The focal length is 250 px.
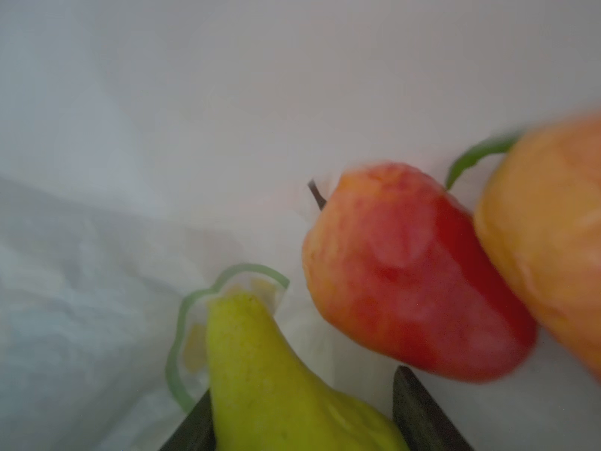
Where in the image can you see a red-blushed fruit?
(414,273)

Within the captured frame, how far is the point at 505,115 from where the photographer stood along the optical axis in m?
0.092

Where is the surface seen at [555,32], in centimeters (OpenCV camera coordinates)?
(9.0, -6.4, 9.1)

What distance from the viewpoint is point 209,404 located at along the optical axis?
2.80 inches

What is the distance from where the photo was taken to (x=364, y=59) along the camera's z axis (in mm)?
141

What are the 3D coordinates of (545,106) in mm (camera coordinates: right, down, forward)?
(81, -37, 84)

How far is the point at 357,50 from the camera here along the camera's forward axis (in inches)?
5.71

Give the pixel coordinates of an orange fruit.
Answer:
(570, 241)

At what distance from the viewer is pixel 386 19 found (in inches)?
5.42

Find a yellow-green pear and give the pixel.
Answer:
(261, 390)

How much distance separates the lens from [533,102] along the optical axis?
87mm

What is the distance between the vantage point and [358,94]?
0.138m

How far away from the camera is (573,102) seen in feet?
0.258

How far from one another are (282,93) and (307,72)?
2.2cm

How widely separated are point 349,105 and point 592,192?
109 mm

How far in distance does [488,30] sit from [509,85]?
1.12 inches
